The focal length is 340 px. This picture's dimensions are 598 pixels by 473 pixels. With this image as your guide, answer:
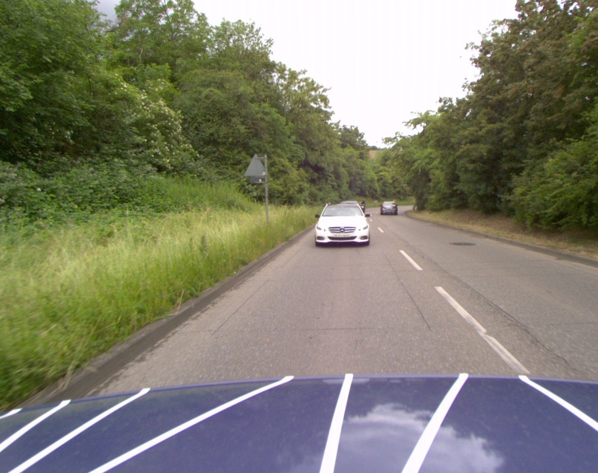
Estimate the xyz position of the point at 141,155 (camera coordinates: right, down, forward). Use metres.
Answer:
(-8.35, -4.46, 19.66)

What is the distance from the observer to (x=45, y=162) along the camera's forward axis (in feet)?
49.8

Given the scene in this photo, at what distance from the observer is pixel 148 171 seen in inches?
695

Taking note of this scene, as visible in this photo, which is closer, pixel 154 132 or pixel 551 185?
pixel 551 185

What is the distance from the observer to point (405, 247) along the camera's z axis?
11.3 m

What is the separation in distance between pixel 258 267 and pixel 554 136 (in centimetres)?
1324

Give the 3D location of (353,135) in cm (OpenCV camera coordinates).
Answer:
(1161, -2104, 6866)

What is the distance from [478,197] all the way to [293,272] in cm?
1306

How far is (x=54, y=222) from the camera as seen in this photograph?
11.0 m

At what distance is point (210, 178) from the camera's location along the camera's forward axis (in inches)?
826

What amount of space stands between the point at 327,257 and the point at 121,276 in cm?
610

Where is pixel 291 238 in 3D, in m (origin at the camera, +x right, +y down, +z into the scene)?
(-0.19, 0.05, 12.32)

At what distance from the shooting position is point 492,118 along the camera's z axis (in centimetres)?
1404

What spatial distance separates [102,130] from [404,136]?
85.1ft

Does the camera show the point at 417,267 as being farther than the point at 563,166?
No

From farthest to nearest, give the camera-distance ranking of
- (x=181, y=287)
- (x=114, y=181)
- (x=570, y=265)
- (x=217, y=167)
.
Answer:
1. (x=217, y=167)
2. (x=114, y=181)
3. (x=570, y=265)
4. (x=181, y=287)

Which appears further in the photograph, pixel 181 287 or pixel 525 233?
pixel 525 233

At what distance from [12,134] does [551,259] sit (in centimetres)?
1716

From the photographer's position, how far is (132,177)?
17.8 m

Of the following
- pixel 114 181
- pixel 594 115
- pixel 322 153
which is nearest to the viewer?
pixel 594 115

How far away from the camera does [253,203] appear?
21.4 m

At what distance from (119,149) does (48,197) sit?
6.65 m

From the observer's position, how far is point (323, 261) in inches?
375
